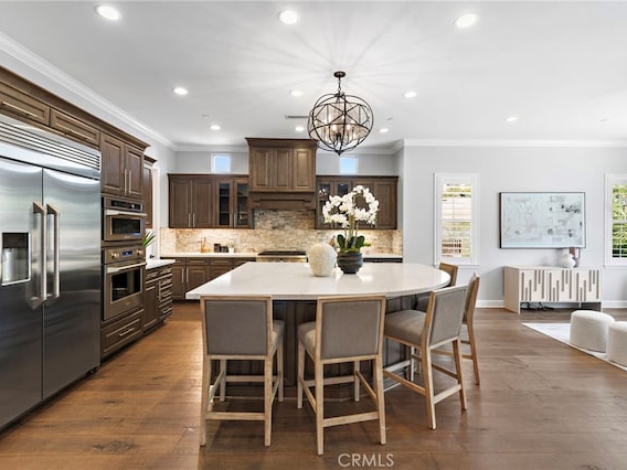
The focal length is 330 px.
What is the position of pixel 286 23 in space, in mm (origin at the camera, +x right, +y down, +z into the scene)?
(-204, -1595, 2480)

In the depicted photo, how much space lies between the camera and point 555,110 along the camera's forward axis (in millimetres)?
4351

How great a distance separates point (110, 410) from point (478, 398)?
2800mm

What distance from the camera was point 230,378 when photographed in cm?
244

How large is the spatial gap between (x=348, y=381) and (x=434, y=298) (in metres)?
0.94

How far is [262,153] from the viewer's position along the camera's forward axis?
5.70m

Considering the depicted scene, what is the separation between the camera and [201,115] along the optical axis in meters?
4.59

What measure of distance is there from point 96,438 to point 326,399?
5.07ft

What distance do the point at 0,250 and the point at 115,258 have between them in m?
1.26

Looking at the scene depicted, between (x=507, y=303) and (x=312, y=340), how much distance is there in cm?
492

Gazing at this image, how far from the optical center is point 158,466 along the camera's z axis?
1850mm

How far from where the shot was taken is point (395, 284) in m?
2.46

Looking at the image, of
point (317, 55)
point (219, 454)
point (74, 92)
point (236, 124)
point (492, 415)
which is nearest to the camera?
point (219, 454)

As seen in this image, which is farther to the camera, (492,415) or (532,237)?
(532,237)

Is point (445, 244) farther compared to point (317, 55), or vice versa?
point (445, 244)

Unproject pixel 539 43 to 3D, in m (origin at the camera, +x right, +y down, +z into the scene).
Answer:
(1.91, -1.62, 2.77)

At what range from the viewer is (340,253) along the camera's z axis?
3.01 m

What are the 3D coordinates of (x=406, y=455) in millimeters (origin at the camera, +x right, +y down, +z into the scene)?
(550, 1297, 1937)

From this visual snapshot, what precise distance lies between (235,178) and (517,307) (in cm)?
535

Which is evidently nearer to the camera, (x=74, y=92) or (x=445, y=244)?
(x=74, y=92)

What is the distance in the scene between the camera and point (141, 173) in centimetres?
393

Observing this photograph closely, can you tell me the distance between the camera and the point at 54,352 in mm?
2451

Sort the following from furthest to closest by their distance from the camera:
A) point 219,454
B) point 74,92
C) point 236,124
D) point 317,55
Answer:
point 236,124
point 74,92
point 317,55
point 219,454
